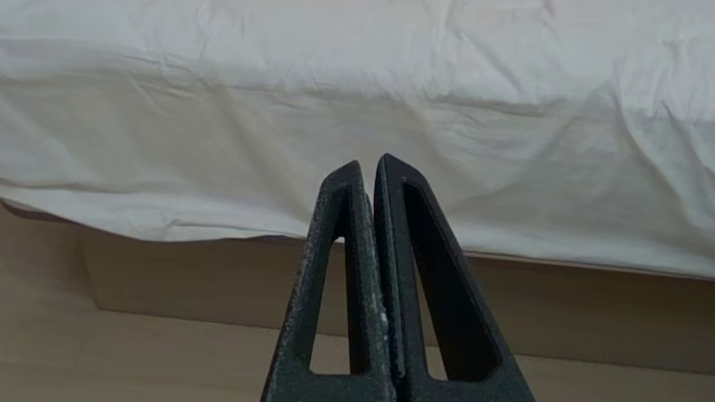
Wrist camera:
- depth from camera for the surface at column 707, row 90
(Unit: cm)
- 77.5 cm
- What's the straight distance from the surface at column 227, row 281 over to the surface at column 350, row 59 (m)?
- 0.479 m
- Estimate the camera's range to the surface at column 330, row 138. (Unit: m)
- 0.793 m
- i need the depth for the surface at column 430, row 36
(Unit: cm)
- 79.3 cm
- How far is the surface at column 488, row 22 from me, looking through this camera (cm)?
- 83.2 cm
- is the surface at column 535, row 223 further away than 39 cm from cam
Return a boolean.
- True
